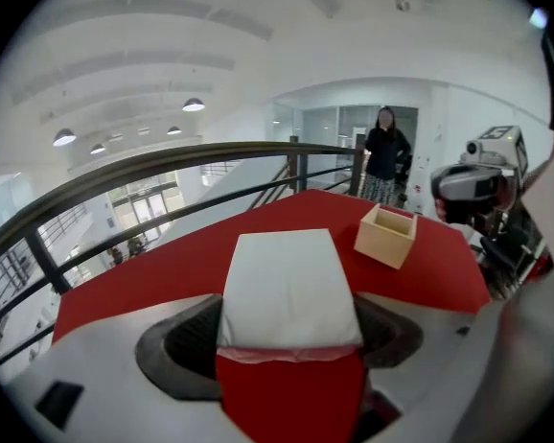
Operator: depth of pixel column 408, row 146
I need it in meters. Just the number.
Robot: 1.253
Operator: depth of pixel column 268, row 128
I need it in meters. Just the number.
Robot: 3.551
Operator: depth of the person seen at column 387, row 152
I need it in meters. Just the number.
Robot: 1.378
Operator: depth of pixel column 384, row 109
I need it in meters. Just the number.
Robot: 1.185
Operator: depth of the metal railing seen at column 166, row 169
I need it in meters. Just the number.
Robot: 0.434
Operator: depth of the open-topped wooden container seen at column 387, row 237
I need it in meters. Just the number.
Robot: 0.263
